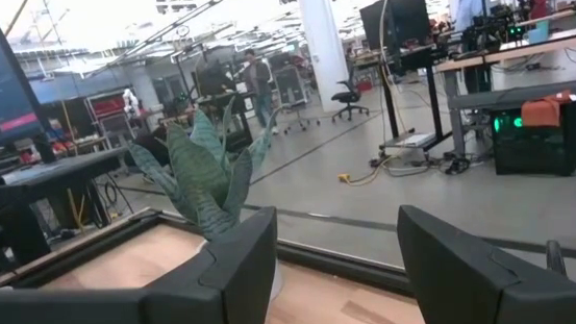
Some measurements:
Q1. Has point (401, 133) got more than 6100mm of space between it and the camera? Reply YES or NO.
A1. NO

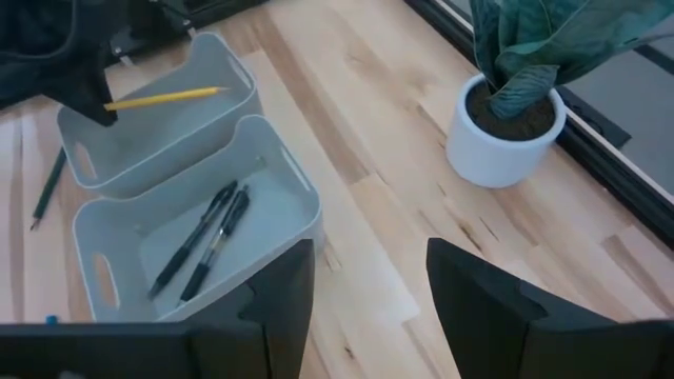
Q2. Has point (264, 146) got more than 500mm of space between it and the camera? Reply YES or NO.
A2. NO

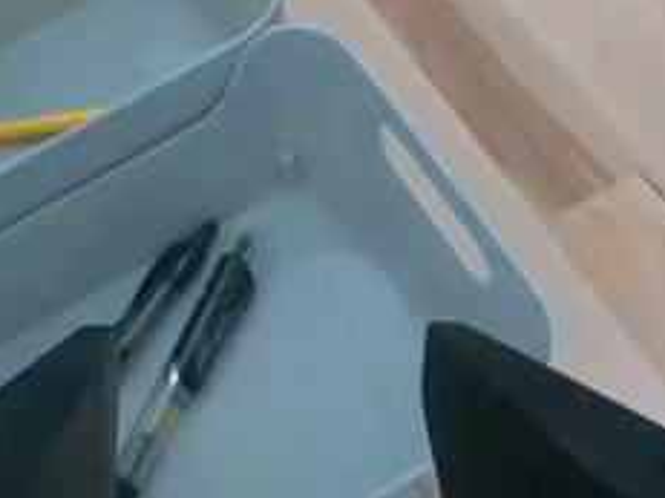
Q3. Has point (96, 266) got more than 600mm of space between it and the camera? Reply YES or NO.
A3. NO

